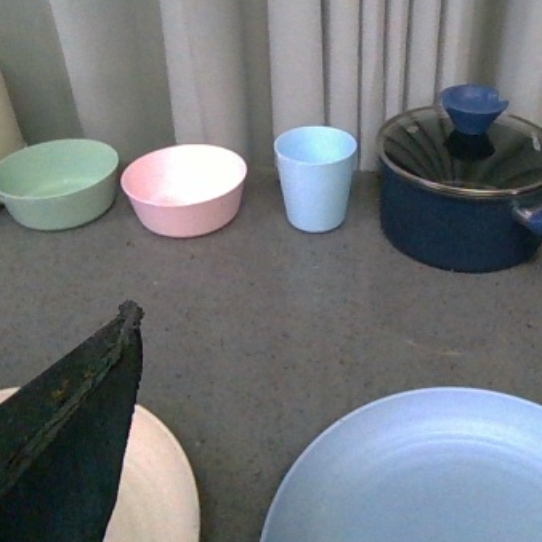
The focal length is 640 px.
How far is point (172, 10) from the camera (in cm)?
60.5
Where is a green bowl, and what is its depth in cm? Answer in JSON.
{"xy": [44, 202], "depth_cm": 57.5}
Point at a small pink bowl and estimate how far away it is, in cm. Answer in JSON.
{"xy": [182, 190], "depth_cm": 65.0}
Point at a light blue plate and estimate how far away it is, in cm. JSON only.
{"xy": [432, 478], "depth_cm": 37.5}
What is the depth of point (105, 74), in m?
0.67
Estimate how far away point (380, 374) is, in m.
0.45
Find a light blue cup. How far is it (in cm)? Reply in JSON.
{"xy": [313, 202], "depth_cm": 57.7}
